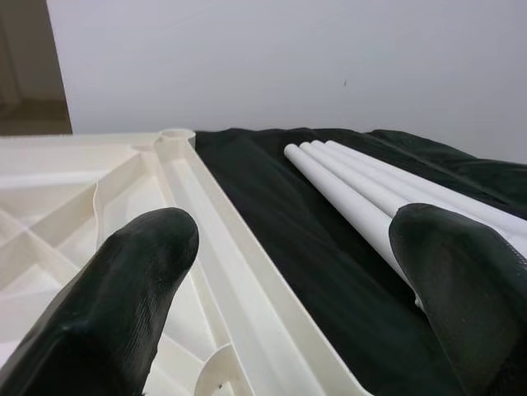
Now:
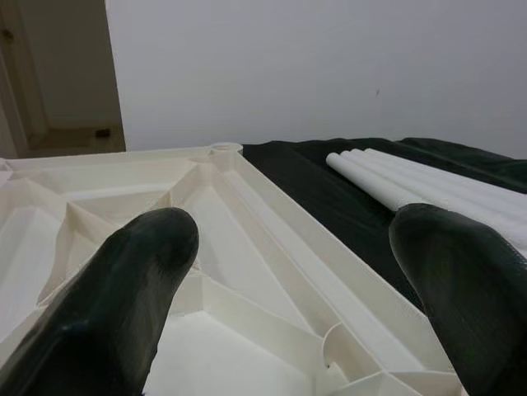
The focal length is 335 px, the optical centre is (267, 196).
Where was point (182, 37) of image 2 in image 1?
[133, 12]
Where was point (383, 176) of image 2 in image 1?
[337, 172]
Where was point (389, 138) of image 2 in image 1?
[357, 129]
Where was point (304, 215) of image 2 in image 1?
[234, 216]
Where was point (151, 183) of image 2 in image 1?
[88, 171]
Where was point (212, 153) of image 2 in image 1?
[160, 140]
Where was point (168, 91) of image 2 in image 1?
[118, 70]
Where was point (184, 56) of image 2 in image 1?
[136, 33]
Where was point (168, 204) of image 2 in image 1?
[89, 198]
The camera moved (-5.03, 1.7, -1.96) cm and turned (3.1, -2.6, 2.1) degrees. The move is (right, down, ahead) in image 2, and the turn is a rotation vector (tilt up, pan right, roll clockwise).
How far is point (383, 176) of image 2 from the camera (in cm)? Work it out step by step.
In image 1: (337, 172)
Lens distortion: small
With the camera's turn undone = (337, 172) rotated by (-3.1, 2.6, -2.1) degrees = (352, 187)
Parallax in x = 352 - 383 = -31 px
Pixels from centre = 352 - 267 = 85 px
Depth = (focal length * move right - pixels from centre * move ahead) / parallax = (335 * (-5.03) - 85 * (-1.96)) / (-31) = (-1685.05 - (-166.6)) / (-31) = -1518.45 / (-31) = 49.0 cm
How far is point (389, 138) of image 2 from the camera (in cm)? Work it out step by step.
In image 1: (357, 129)
Lens distortion: small
With the camera's turn undone = (357, 129) rotated by (-3.1, 2.6, -2.1) degrees = (370, 143)
Parallax in x = 370 - 389 = -19 px
Pixels from centre = 370 - 267 = 103 px
Depth = (focal length * move right - pixels from centre * move ahead) / parallax = (335 * (-5.03) - 103 * (-1.96)) / (-19) = (-1685.05 - (-201.88)) / (-19) = -1483.17 / (-19) = 78.1 cm
